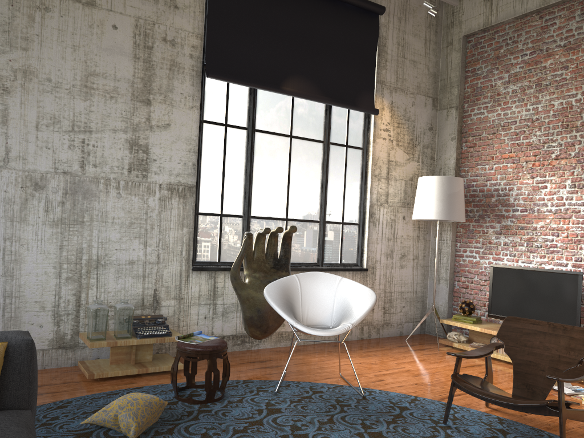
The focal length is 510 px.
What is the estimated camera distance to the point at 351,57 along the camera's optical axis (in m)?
6.61

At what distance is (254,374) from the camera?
4974mm

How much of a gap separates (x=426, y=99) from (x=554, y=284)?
10.5 feet

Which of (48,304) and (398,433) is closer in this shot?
(398,433)

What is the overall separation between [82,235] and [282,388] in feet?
7.93

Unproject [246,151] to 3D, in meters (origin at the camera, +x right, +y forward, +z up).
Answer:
(-0.54, 5.97, 0.99)

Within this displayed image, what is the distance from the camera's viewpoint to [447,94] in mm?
7425

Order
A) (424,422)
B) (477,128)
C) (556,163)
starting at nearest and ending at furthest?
(424,422)
(556,163)
(477,128)

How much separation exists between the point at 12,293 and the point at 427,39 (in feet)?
20.7

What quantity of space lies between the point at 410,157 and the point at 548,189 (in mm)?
1892

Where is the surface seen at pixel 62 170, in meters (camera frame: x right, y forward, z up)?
(-2.18, 4.81, 0.61)

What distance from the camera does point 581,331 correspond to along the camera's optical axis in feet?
12.9

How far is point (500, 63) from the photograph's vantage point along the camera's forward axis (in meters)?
6.81

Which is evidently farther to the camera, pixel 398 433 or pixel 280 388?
pixel 280 388

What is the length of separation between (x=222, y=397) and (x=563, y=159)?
4800mm

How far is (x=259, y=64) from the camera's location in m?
5.89

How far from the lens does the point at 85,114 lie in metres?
4.90

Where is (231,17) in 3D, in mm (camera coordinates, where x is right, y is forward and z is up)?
(-677, 5687, 2452)

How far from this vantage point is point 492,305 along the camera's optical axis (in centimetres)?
636

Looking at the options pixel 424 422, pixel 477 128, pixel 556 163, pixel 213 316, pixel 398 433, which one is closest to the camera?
pixel 398 433

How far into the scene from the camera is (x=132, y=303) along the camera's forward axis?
521 cm

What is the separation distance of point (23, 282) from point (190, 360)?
187 cm
